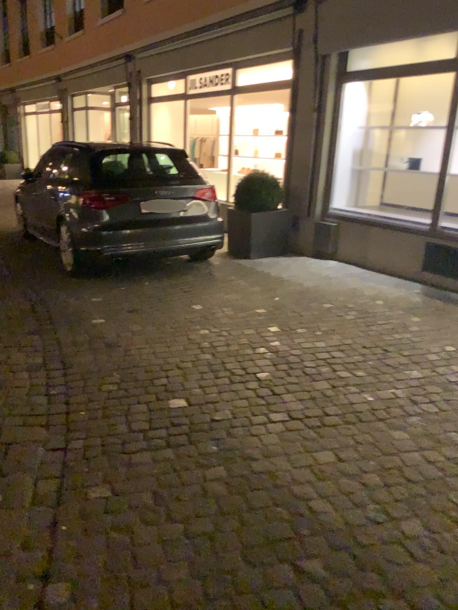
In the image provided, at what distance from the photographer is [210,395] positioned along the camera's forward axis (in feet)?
9.36

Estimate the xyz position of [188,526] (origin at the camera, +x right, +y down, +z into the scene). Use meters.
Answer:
(-0.15, 0.85, 1.86)

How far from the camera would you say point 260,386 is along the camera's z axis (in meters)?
2.96

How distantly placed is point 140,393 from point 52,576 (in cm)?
128

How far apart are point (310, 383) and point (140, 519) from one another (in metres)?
1.40

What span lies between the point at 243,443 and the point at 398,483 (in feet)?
2.32

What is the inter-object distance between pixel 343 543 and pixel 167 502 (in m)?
0.68

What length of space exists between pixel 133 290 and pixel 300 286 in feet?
5.35

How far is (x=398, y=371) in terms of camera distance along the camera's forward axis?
3.15 meters

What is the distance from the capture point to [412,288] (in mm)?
4906

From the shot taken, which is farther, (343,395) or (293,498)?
(343,395)

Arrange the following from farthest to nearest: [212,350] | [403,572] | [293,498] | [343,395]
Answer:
[212,350] → [343,395] → [293,498] → [403,572]

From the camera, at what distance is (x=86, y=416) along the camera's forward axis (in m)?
2.62

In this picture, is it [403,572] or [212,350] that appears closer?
[403,572]

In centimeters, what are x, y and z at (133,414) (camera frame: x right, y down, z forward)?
(-50, 61, 265)

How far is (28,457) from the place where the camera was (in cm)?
227

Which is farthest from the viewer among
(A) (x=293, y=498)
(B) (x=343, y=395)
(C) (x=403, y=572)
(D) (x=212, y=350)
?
(D) (x=212, y=350)

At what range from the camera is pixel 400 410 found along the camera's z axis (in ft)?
8.84

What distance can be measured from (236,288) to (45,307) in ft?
5.76

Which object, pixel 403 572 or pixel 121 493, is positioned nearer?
pixel 403 572

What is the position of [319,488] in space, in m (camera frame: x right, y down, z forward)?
(0.38, 0.79, 2.08)

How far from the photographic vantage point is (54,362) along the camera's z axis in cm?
326

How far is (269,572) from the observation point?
5.46ft
